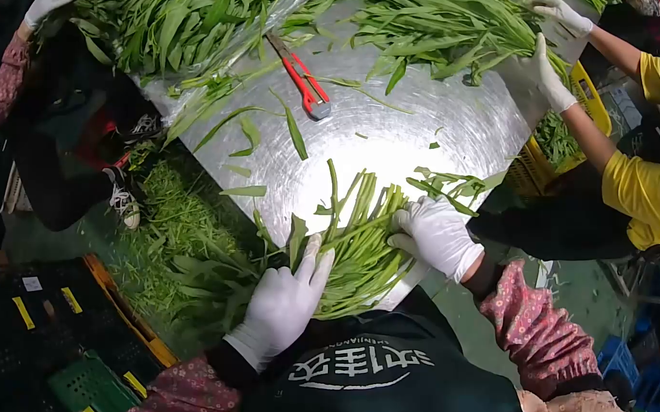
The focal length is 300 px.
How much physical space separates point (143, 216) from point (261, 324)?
2.768 feet

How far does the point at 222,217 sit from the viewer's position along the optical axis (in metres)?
1.003

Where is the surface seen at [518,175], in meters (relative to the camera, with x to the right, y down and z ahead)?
(0.686, -0.114, 0.923)

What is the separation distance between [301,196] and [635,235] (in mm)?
684

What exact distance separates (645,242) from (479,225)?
0.838m

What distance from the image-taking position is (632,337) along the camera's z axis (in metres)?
1.336

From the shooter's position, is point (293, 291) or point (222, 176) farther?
point (222, 176)

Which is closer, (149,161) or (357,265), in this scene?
(357,265)

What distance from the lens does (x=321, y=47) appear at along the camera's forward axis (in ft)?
1.587

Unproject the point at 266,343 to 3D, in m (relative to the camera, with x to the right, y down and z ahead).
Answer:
(-0.077, 0.157, 0.311)

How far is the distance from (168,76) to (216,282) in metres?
0.377

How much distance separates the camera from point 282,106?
1.537 feet

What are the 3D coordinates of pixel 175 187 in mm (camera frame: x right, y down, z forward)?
(-598, -70, 1028)

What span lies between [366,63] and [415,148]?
18.2 centimetres

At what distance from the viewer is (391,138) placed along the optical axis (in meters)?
0.479

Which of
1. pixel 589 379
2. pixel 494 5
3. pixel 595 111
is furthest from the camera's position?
pixel 595 111

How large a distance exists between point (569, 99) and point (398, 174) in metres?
0.374

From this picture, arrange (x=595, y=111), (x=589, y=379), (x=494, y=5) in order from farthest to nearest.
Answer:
(x=595, y=111) → (x=494, y=5) → (x=589, y=379)

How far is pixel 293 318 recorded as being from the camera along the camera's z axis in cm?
33.3

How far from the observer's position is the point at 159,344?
1001mm

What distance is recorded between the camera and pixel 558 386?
20.8 centimetres

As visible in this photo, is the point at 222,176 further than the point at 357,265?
Yes

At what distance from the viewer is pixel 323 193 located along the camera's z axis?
0.461 metres
